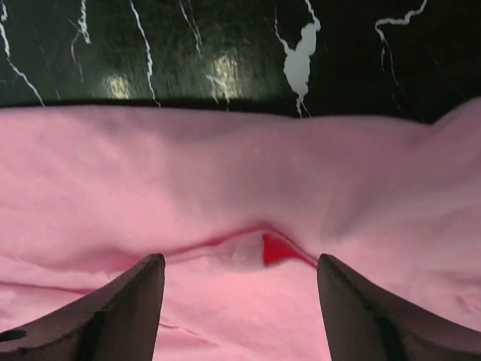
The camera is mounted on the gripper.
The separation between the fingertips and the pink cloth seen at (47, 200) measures 5.8 inches.
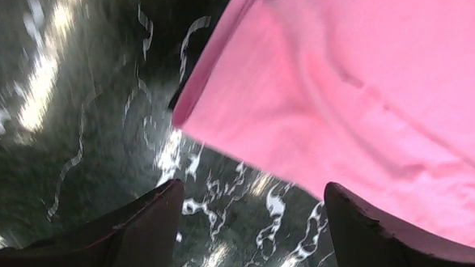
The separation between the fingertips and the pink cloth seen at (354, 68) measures 5.4 inches.
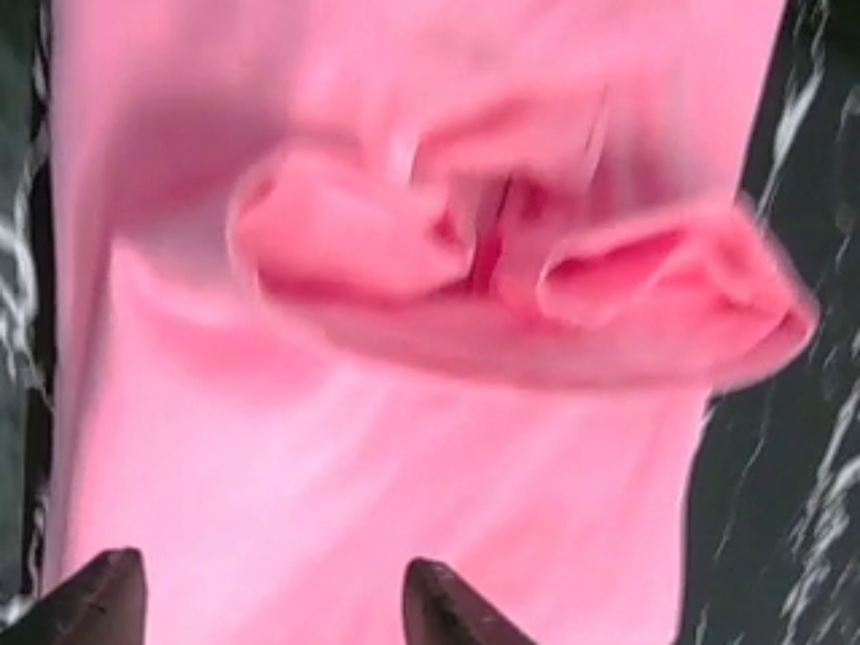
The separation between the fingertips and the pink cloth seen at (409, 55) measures 6.1 inches.
